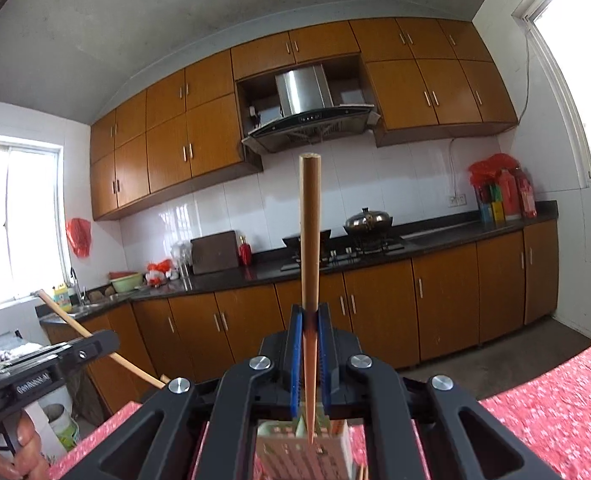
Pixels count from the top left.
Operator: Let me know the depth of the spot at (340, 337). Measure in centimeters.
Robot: 9.0
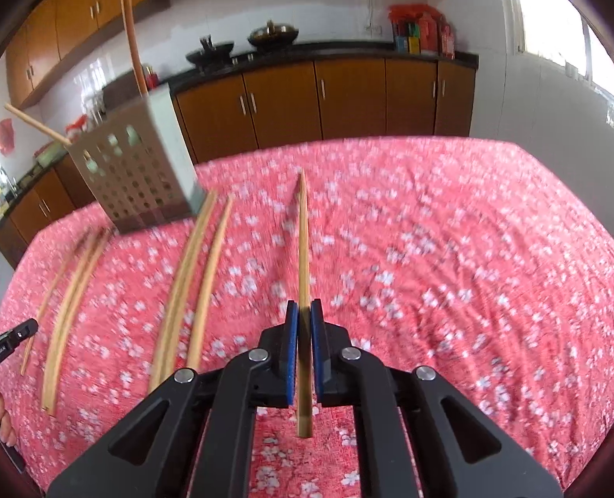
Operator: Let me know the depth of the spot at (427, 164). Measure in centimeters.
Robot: 27.8
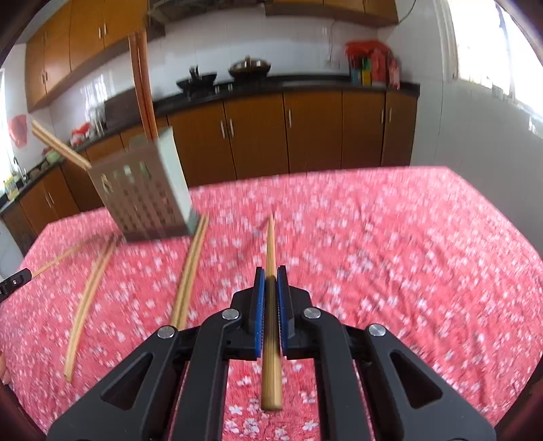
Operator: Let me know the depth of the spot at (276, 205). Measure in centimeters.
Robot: 32.4
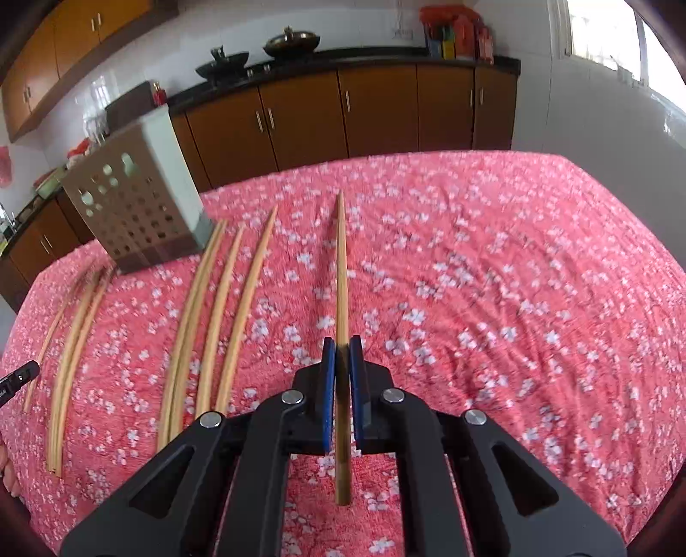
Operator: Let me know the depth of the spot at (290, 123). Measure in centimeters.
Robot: 110.9
